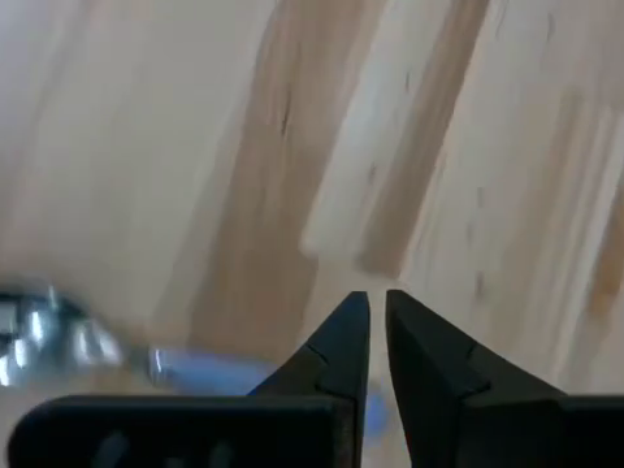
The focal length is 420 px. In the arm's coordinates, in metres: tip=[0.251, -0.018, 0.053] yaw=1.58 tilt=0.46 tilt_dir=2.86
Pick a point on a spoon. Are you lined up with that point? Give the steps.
Spoon: at (22, 333)
Going straight down, the gripper lands at: (345, 298)
Gap right in the image ≈ -0.121 m
Gap up in the image ≈ -0.012 m
Image right, in the arm's axes = (cos(yaw), sin(yaw)) = (cos(1.58), sin(1.58)) = (-0.009, 1.000)
Image up, in the arm's axes = (-sin(yaw), cos(yaw)) = (-1.000, -0.009)
Move = gap right × image right + gap up × image up = -0.121 × (-0.009, 1.000) + (-0.012) × (-1.000, -0.009) = (0.013, -0.121) m
New position = tip + move = (0.251, -0.018) + (0.013, -0.121) = (0.264, -0.139) m
Length of the move = √(0.013² + (-0.121)²) = 0.122 m
Lined up (within 0.02 m)? 0.122 ≥ 0.02, so no
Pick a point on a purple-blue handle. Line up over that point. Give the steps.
Purple-blue handle: at (199, 372)
Going straight down, the gripper lands at: (345, 298)
Gap right in the image ≈ -0.058 m
Gap up in the image ≈ -0.028 m
Image right, in the arm's axes = (cos(yaw), sin(yaw)) = (cos(1.58), sin(1.58)) = (-0.009, 1.000)
Image up, in the arm's axes = (-sin(yaw), cos(yaw)) = (-1.000, -0.009)
Move = gap right × image right + gap up × image up = -0.058 × (-0.009, 1.000) + (-0.028) × (-1.000, -0.009) = (0.029, -0.058) m
New position = tip + move = (0.251, -0.018) + (0.029, -0.058) = (0.280, -0.076) m
Length of the move = √(0.029² + (-0.058)²) = 0.065 m
Already lined up (within 0.02 m)? 0.065 ≥ 0.02, so no
